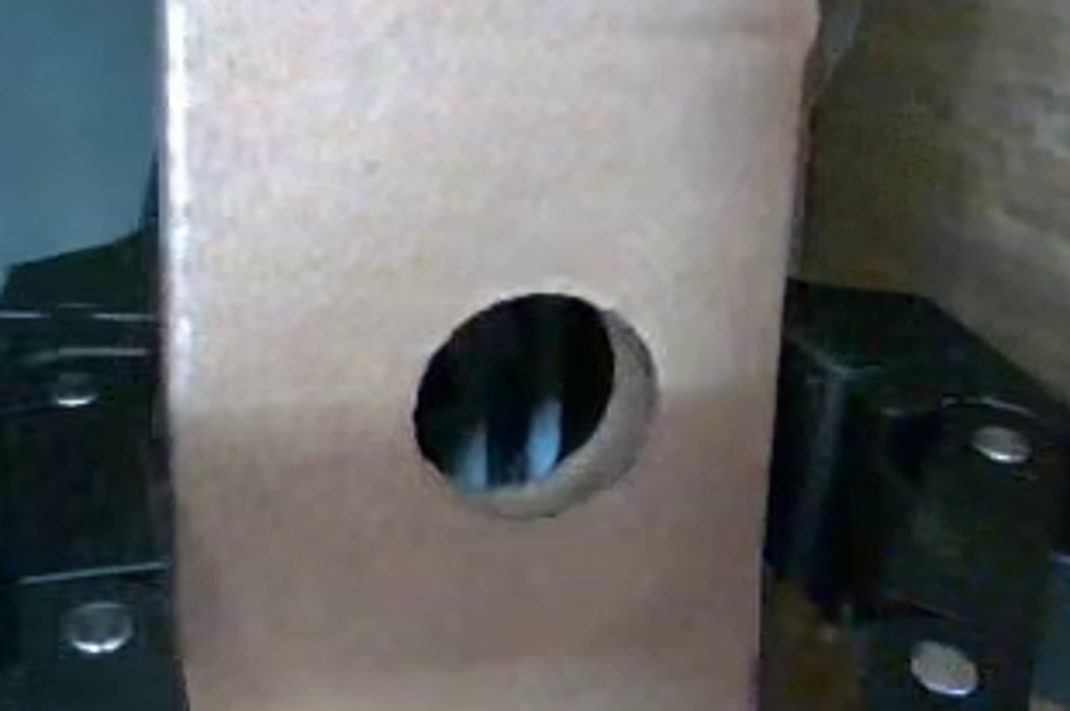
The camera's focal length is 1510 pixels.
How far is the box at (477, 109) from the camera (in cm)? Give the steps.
Real size ≈ 5.2 cm
Edges: (168, 107), (803, 112)
Size in the image = √((803 − 168)² + (112 − 107)²) = 635 px
Depth = focal length × real size / size in the image = 1510 × 5.2 / 635 = 12.4 cm
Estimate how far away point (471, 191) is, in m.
0.12
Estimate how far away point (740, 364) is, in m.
0.13
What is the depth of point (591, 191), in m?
0.12
